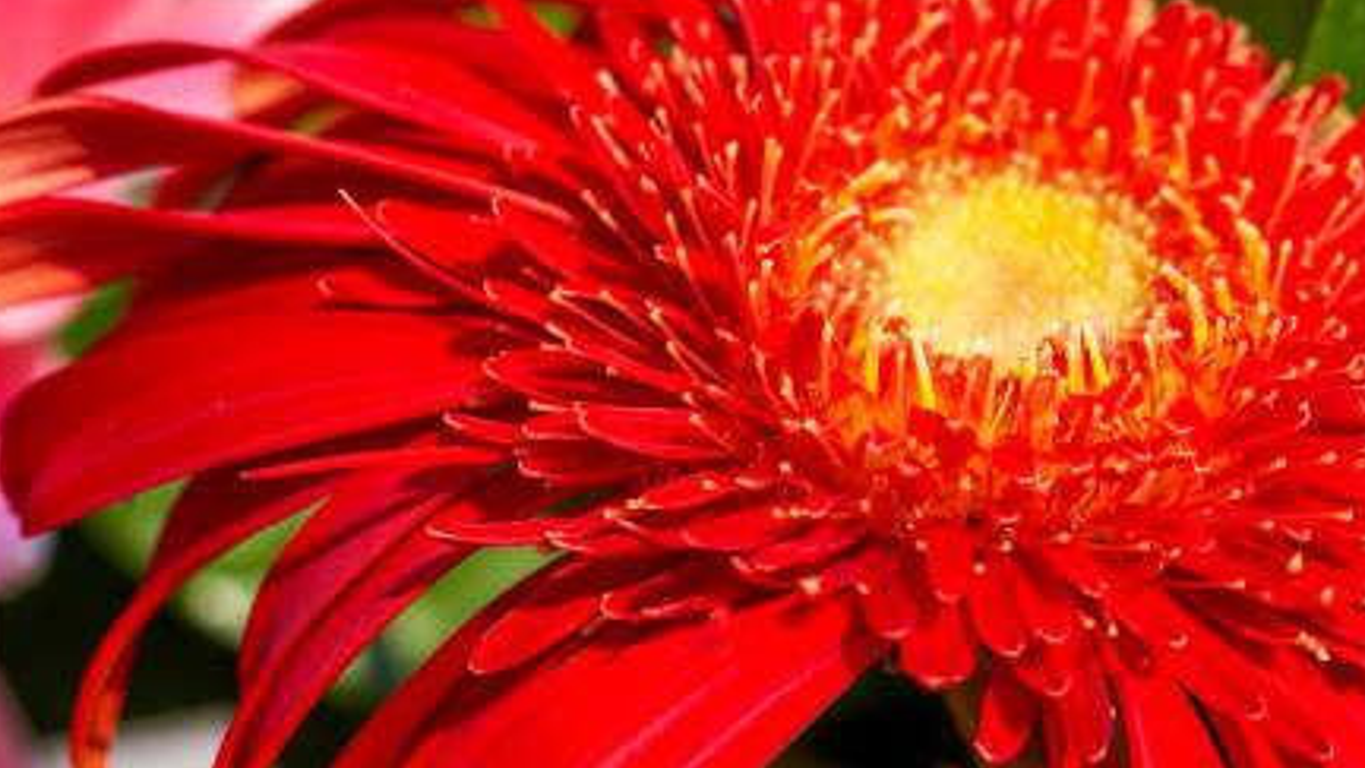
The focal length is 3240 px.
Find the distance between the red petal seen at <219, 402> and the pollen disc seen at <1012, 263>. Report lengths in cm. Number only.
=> 5.2
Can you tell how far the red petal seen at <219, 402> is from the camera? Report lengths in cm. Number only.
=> 16.3
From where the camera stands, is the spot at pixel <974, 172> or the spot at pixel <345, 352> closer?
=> spot at pixel <345, 352>
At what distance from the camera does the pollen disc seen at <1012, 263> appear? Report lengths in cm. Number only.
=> 19.3
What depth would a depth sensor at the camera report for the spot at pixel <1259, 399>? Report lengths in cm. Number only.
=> 17.0
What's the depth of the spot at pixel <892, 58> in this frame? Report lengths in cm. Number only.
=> 18.3
